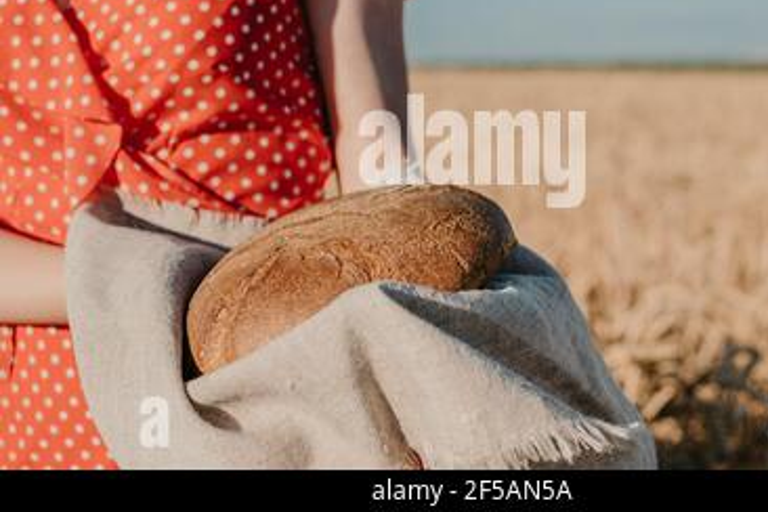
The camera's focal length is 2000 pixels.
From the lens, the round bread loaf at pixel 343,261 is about 1.4 m away.
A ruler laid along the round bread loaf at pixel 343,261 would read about 0.2 m.
